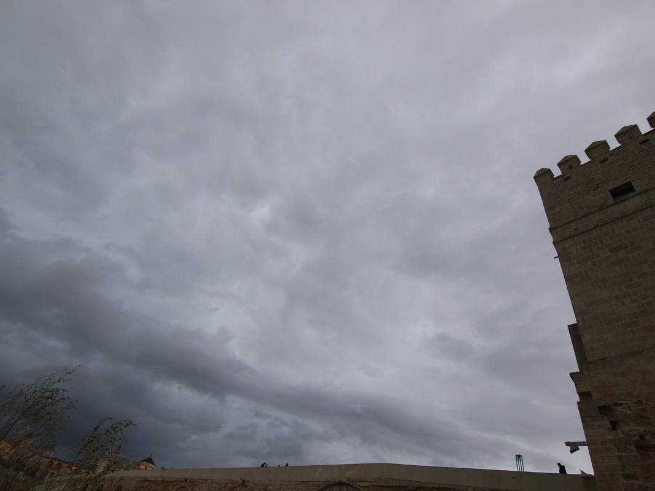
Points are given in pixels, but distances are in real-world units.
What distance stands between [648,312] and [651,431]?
2583 millimetres

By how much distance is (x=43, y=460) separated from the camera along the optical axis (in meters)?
18.7

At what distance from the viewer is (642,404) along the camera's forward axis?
272 inches

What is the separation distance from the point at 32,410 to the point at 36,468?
9.52 m

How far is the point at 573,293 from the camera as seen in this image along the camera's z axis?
914 cm

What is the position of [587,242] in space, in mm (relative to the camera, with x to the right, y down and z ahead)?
(7175, -77, 9579)

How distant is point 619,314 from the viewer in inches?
321

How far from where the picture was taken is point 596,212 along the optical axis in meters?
9.82

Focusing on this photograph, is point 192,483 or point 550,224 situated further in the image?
point 192,483

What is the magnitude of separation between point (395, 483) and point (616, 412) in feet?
19.6

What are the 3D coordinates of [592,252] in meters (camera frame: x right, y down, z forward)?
(7.14, 0.19, 9.35)

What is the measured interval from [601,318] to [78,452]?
65.0 ft

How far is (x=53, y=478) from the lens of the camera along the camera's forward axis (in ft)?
67.9

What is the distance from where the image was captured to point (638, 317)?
310 inches

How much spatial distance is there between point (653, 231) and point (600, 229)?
3.57 feet

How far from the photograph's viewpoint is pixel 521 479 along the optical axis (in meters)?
8.24

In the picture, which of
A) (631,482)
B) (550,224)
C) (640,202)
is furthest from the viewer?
(550,224)

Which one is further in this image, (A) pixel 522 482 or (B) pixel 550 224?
(B) pixel 550 224

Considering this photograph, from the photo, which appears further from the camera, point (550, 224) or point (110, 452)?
point (110, 452)

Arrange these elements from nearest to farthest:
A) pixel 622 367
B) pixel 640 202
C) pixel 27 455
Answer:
pixel 622 367
pixel 640 202
pixel 27 455

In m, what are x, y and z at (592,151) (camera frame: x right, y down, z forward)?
(8.33, -2.97, 10.92)

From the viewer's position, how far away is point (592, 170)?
10.6 meters

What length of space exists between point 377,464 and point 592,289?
310 inches
